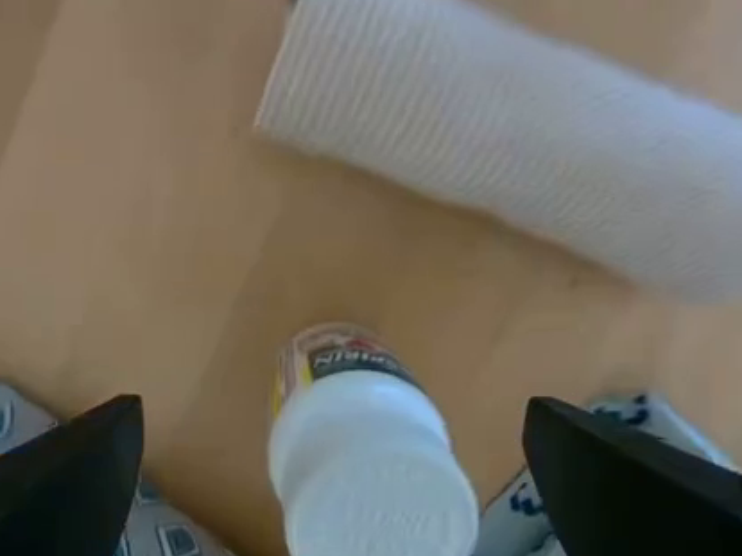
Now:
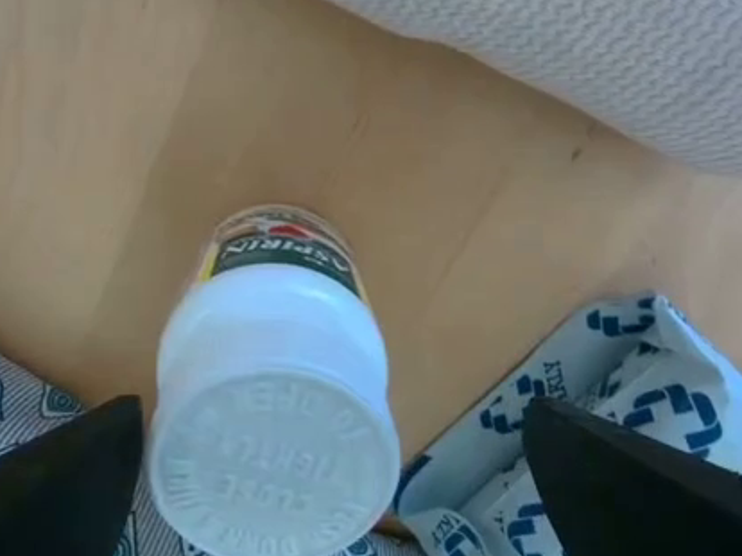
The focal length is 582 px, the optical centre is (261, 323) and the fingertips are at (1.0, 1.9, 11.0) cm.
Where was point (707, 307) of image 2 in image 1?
[690, 399]
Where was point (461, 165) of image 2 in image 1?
[483, 294]
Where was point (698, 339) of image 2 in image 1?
[685, 427]
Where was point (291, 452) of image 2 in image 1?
[398, 511]
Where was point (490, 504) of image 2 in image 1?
out of view
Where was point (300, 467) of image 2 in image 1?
[403, 525]
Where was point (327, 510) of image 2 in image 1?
out of view
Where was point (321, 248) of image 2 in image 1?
[388, 357]
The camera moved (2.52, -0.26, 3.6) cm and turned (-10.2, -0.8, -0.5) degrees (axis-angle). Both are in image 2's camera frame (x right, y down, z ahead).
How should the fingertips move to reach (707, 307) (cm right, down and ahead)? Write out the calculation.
In image 1: (690, 399)
Lens distortion: small
Without the rotation = (690, 399) rotated by (10.2, 0.8, 0.5) degrees = (699, 299)
Disparity in x = 699 - 707 = -8 px, too small to triangulate
Depth by eye ≈ 17.7 cm
Right of the camera = (x - centre x) · depth / focal length = (707 - 261) · 17.7 / 582 = 13.6 cm
Down from the camera = (y - centre y) · depth / focal length = (307 - 323) · 17.7 / 582 = -0.5 cm
From the fingertips = (right, down, depth) - fingertips = (13.6, -0.5, 17.7) - (1.0, 1.9, 11.0) = (12.6, -2.4, 6.7) cm
Would closing now pinch that exact spot? no
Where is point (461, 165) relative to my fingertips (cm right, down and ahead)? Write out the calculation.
In image 1: (483, 294)
Lens distortion: small
Without the rotation = (483, 294) rotated by (10.2, 0.8, 0.5) degrees = (499, 190)
Disparity in x = 499 - 461 = 38 px
Pixels from centre = 499 - 261 = 238 px
Depth = (focal length · move right - pixels from centre · move ahead) / disparity = (582 · 2.52 - 238 · 3.6) / 38 = (1466.64 - 856.8) / 38 = 609.84 / 38 = 16.0 cm
Right of the camera = (x - centre x) · depth / focal length = (461 - 261) · 16.0 / 582 = 5.5 cm
Down from the camera = (y - centre y) · depth / focal length = (165 - 323) · 16.0 / 582 = -4.3 cm
From the fingertips = (right, down, depth) - fingertips = (5.5, -4.3, 16.0) - (1.0, 1.9, 11.0) = (4.5, -6.2, 5.0) cm
Would closing now pinch that exact spot? no
